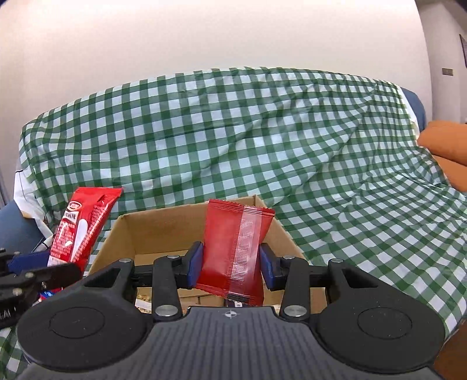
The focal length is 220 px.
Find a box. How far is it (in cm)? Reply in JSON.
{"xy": [143, 236], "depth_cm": 41.8}
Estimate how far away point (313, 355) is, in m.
0.038
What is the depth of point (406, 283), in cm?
29.7
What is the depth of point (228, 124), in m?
0.647
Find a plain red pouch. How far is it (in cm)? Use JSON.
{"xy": [235, 229], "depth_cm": 14.8}
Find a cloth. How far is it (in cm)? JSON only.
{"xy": [326, 147], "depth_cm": 65.4}
